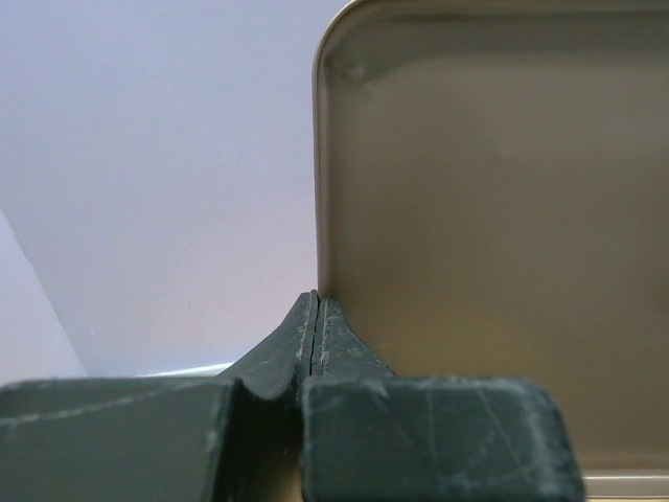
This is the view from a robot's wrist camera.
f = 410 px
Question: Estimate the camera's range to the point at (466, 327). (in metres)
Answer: 0.144m

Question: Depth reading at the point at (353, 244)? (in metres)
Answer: 0.132m

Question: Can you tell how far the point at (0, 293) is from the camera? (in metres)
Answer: 0.549m

